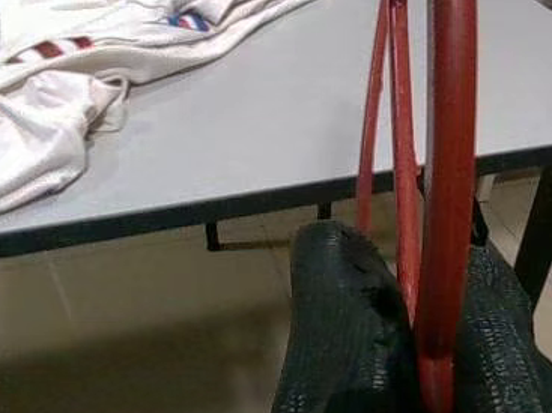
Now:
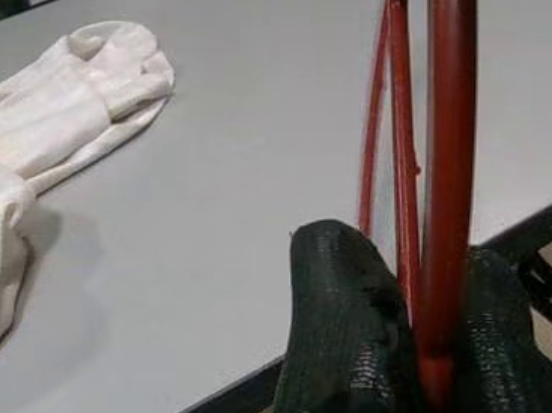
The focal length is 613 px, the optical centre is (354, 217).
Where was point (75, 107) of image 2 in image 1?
[214, 2]
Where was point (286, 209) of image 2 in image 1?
[352, 115]
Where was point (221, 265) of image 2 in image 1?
[309, 134]
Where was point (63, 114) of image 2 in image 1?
[205, 4]
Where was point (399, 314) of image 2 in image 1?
on the gripper
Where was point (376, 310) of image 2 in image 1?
on the gripper
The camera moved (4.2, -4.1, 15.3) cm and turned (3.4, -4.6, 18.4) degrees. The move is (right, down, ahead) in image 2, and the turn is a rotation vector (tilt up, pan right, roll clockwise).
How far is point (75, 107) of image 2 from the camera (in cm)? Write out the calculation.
Match in image 1: (214, 2)
Lens distortion: small
Corrected for the turn = (214, 2) rotated by (-3.4, 4.6, -18.4) degrees = (213, 90)
Shift in x = 213 − 75 = 138 px
Pixels from centre = 213 − 354 = -141 px
Depth = (focal length × move right − pixels from centre × move ahead) / shift = (613 × 4.2 − (-141) × 15.3) / 138 = (2574.6 − (-2157.3)) / 138 = 4731.9 / 138 = 34.3 cm
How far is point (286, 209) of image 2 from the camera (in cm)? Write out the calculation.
Match in image 1: (352, 115)
Lens distortion: small
Corrected for the turn = (352, 115) rotated by (-3.4, 4.6, -18.4) degrees = (374, 149)
Shift in x = 374 − 286 = 88 px
Pixels from centre = 374 − 354 = 20 px
Depth = (focal length × move right − pixels from centre × move ahead) / shift = (613 × 4.2 − 20 × 15.3) / 88 = (2574.6 − 306) / 88 = 2268.6 / 88 = 25.8 cm
